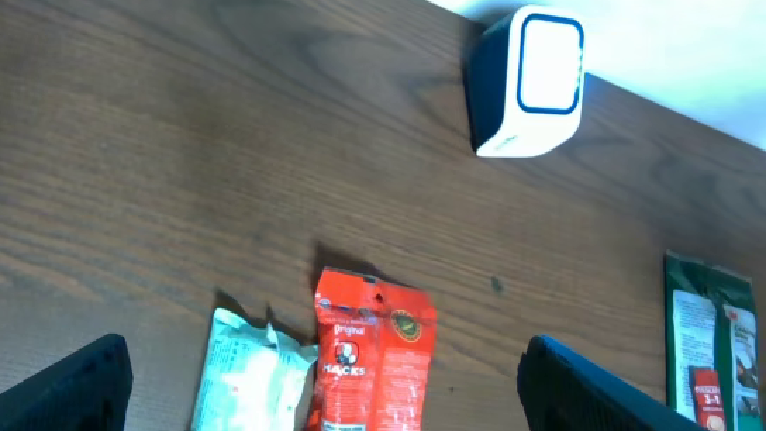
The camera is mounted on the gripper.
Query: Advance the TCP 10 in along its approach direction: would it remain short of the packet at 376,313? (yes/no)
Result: No
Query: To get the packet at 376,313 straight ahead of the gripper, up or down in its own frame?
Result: In the gripper frame, pointing straight at the packet at 376,313 requires the gripper to move down.
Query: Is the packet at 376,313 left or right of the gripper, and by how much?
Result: 4.2 cm right to line up with the packet at 376,313.
